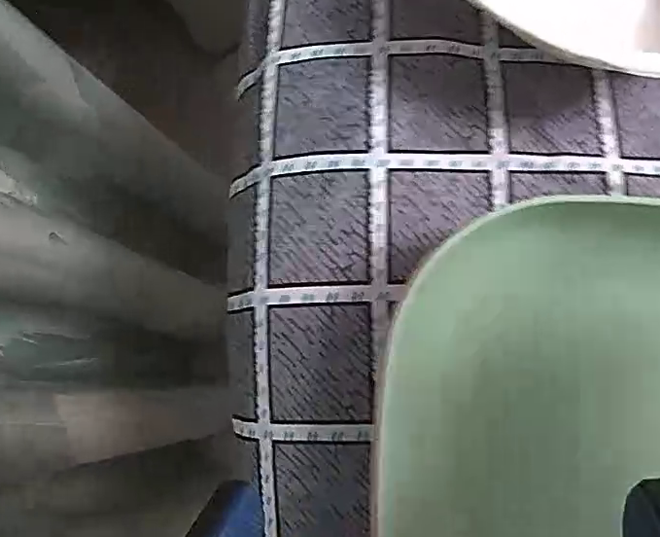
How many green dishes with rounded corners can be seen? There is one green dish.
How far are the surface at (x=640, y=148) and the surface at (x=394, y=83) from each other in millimeters? No need to be exact. Return JSON. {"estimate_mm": 101}
Find how much deeper the grey checked cloth at (x=553, y=138) is than the green square plate at (x=621, y=439) in this image. (Unit: millimeters) No need to be exact. Return JSON. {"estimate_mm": 31}
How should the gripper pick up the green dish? Grip it gently by the rim and keep it level.
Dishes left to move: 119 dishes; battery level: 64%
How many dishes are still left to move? 119 dishes
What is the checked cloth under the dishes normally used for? It is normally used to cover and protect a surface such as a table.
